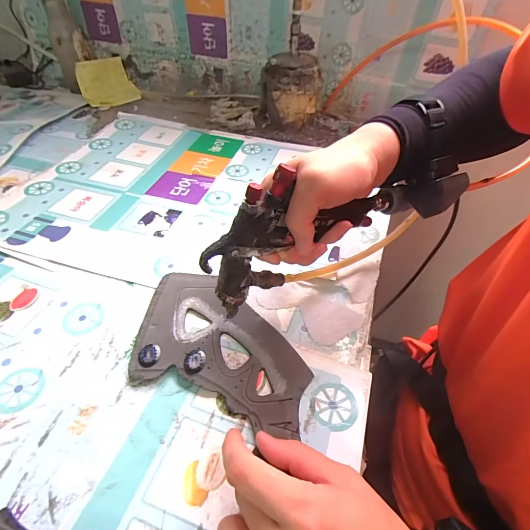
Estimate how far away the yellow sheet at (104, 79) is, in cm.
75.3
